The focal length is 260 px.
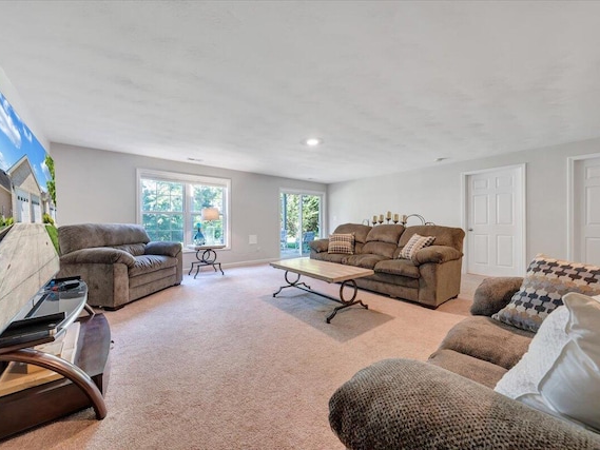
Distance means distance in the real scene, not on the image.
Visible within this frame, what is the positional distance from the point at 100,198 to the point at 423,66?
4.65m

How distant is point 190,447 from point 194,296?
2.36m

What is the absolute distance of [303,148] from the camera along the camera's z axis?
13.0 feet

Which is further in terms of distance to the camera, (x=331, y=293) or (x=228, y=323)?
(x=331, y=293)

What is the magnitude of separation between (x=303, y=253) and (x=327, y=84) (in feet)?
17.6

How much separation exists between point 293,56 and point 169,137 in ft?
7.89

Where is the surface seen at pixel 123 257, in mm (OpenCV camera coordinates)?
(-1989, 371, 2837)

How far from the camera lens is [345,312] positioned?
2.81 metres

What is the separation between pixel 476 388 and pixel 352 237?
3910 mm

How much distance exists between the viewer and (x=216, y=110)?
2.61 meters

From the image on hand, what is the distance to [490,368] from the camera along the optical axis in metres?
1.08

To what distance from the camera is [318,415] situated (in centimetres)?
135

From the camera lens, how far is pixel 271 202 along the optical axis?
20.3 feet

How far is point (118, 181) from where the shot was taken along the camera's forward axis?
13.7 feet

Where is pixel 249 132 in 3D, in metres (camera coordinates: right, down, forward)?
(-0.65, -1.17, 3.25)

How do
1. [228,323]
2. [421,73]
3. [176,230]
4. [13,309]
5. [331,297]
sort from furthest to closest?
[176,230] → [331,297] → [228,323] → [421,73] → [13,309]

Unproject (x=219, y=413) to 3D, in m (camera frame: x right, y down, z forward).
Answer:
(-0.42, 0.99, 1.35)

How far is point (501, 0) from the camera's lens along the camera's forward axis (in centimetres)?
137

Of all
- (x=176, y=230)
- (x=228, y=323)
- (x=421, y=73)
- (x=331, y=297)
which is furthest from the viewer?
(x=176, y=230)

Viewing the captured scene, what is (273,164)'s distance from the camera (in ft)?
16.7

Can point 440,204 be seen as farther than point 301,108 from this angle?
Yes

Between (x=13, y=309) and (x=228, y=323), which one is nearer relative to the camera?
(x=13, y=309)

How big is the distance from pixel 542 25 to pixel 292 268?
2.73 meters
